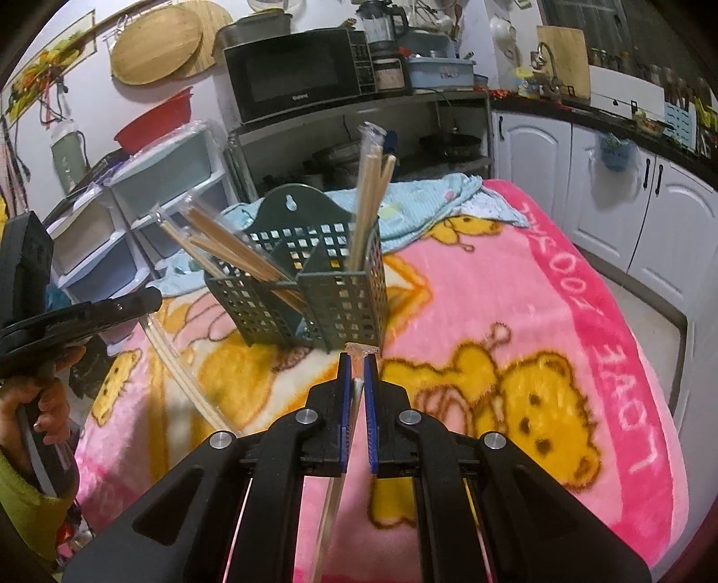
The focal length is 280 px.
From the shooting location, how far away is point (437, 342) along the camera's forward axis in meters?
0.276

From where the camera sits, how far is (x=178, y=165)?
23.17 inches

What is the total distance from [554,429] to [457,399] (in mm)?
100

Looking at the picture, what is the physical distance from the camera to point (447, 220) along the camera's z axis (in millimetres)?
457

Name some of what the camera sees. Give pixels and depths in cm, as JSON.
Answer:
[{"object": "dark green perforated utensil holder", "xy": [341, 305], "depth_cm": 24.5}, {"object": "microwave", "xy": [296, 76], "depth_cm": 60.0}, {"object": "pink cartoon blanket", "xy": [516, 292], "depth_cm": 30.1}, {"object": "crumpled light-blue cloth", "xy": [426, 197], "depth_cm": 48.1}]

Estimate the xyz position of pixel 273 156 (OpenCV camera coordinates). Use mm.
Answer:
(-348, -577, 1015)

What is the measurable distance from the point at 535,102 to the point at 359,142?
0.839 metres

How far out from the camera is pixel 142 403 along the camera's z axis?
0.274 metres

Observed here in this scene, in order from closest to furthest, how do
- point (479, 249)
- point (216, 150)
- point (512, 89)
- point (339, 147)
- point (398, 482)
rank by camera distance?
1. point (398, 482)
2. point (479, 249)
3. point (216, 150)
4. point (339, 147)
5. point (512, 89)

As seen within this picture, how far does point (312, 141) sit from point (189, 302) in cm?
93.6

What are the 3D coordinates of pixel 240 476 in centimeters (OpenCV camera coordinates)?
(-3.3, 5.2, 6.1)

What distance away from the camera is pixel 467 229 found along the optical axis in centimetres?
42.2

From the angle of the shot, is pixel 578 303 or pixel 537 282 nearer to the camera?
pixel 578 303

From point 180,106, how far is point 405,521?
0.978 m

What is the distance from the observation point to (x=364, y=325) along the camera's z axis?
258mm

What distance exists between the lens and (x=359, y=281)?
0.720ft

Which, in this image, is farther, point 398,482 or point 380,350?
point 380,350

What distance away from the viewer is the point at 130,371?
326mm
